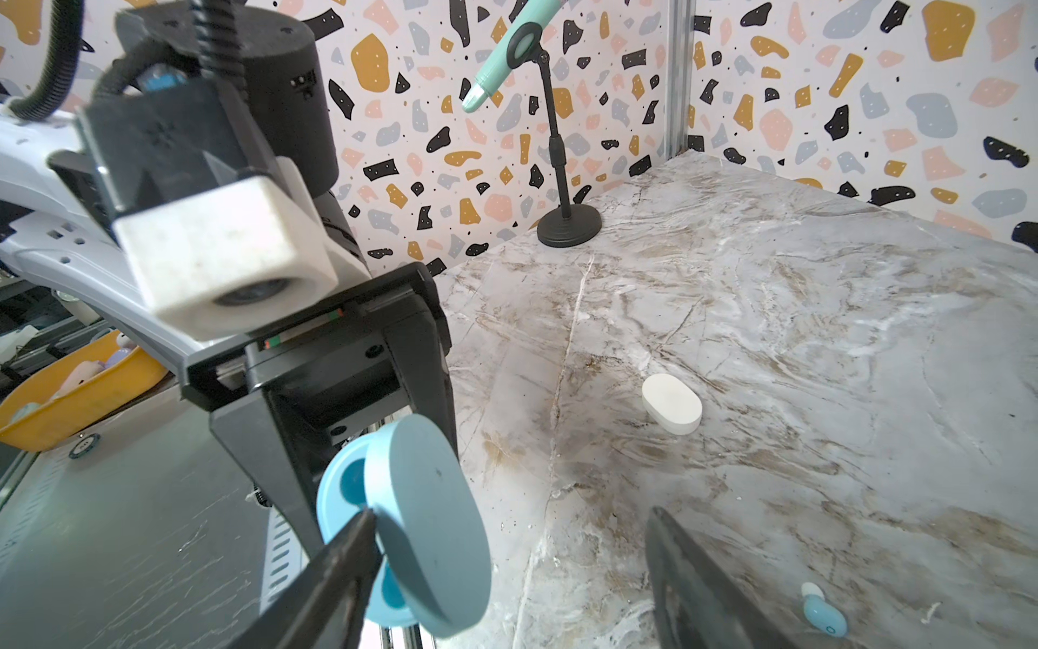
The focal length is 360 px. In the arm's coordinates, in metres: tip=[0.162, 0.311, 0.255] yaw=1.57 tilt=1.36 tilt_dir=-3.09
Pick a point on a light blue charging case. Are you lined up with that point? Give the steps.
Light blue charging case: at (416, 492)
Where the gripper would land, going straight down: below the image
Offset right in the image ≈ -0.026 m
Offset up in the image ≈ 0.008 m
Image right, in the arm's axes = (cos(yaw), sin(yaw)) = (cos(1.57), sin(1.57)) = (0.001, 1.000)
Image up, in the arm's axes = (-sin(yaw), cos(yaw)) = (-1.000, 0.001)
Move = offset right × image right + offset up × image up = -0.026 × (0.001, 1.000) + 0.008 × (-1.000, 0.001) = (-0.008, -0.026) m
Target = tip + move = (0.162, 0.311) + (-0.008, -0.026) = (0.154, 0.285) m
Length of the move = √((-0.008)² + (-0.026)²) = 0.027 m
Lined up (within 0.02 m)? 0.027 ≥ 0.02, so no
